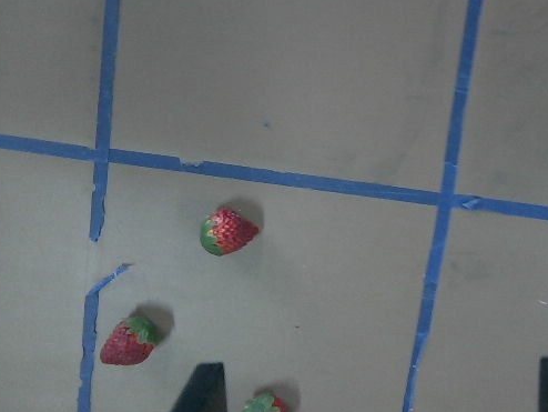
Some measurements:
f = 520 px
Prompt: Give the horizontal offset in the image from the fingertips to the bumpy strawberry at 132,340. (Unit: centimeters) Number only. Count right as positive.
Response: -15.7

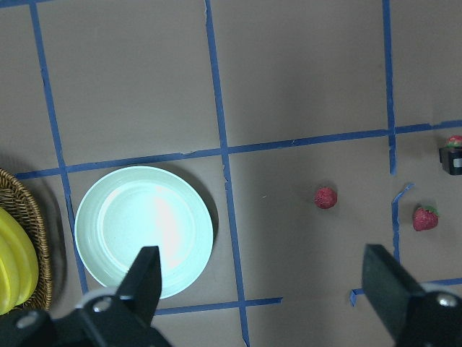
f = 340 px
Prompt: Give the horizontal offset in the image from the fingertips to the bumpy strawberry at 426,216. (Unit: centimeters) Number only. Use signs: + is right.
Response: +24.5

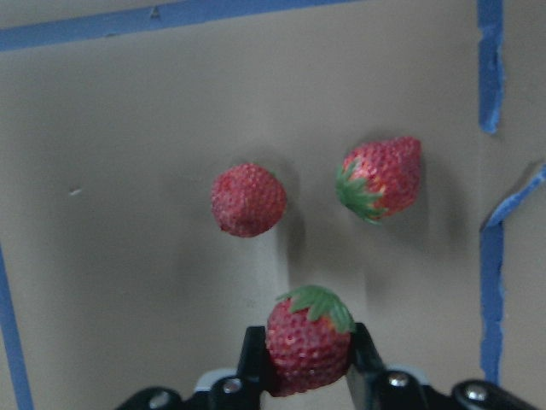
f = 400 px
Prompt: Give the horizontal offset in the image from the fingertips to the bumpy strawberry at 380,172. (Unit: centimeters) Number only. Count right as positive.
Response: +2.7

